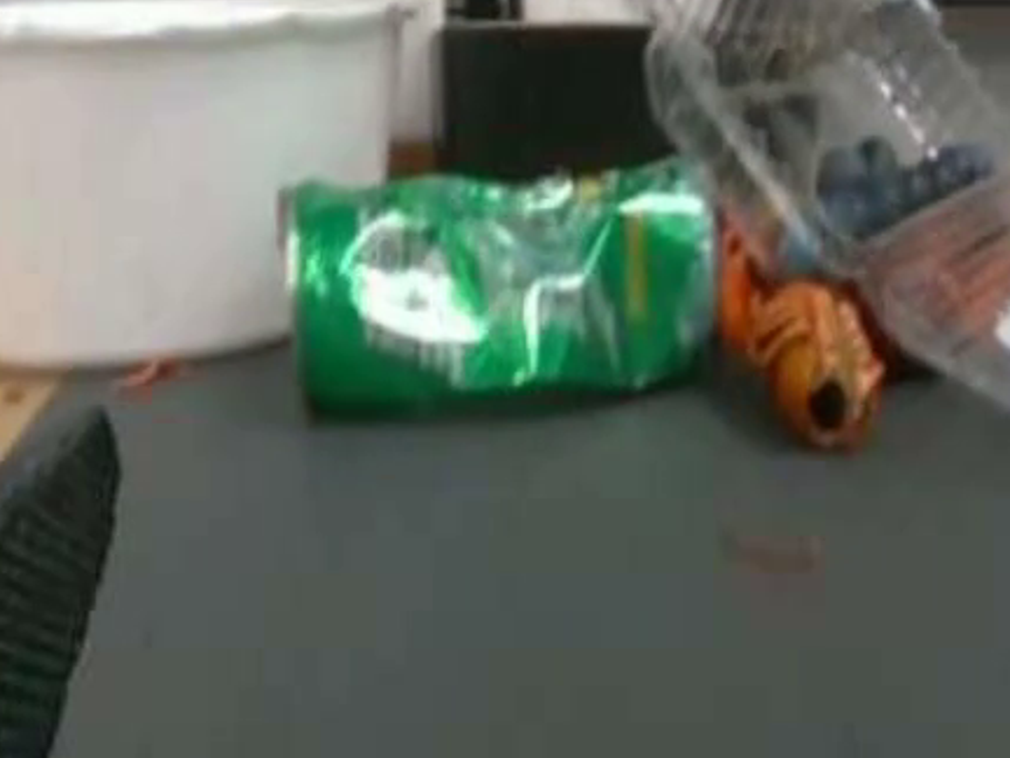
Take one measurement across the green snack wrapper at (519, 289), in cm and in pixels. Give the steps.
True size ≈ 13.3 cm
Opposite edges: (294, 305), (713, 276)
Size in the image = √((713 - 294)² + (305 - 276)²) = 420 px
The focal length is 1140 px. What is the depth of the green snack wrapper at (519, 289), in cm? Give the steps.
Distance from the camera = focal length · true size / size in the image = 1140 · 13.3 / 420 = 36.1 cm
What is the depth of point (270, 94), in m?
0.385
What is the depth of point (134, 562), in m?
0.273
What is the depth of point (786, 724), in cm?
21.8
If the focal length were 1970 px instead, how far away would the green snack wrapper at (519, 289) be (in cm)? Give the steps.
Distance from the camera = focal length · true size / size in the image = 1970 · 13.3 / 420 = 62.4 cm
